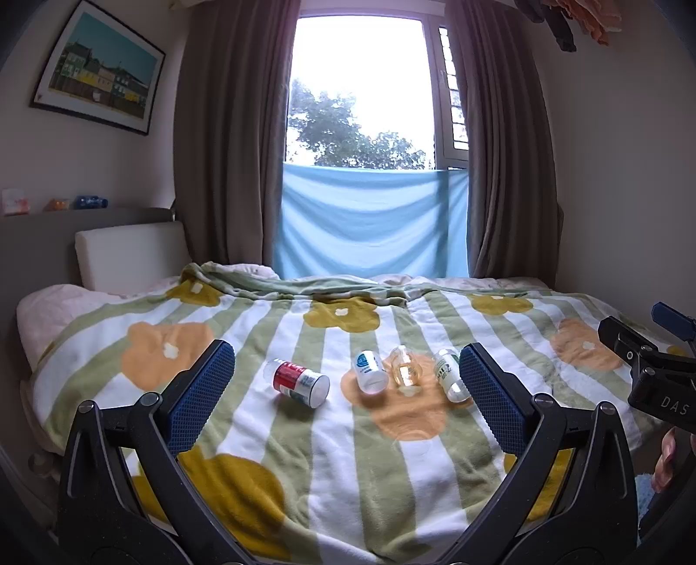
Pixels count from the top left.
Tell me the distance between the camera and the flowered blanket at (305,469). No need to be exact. The distance from the camera to the flowered blanket at (305,469) comes out to 30 centimetres.
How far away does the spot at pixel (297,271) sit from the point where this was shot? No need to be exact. The scene depth at the spot at pixel (297,271) is 147 centimetres.
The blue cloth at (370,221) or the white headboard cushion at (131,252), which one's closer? Weighing the white headboard cushion at (131,252) against the blue cloth at (370,221) for camera distance, the nearer is the white headboard cushion.
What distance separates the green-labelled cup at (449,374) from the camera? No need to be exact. Seen from the camera, the green-labelled cup at (449,374) lies at a depth of 45 centimetres.
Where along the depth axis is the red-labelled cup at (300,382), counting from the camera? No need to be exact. Measured from the camera, the red-labelled cup at (300,382) is 44 centimetres away.
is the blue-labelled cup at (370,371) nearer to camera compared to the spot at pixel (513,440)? no
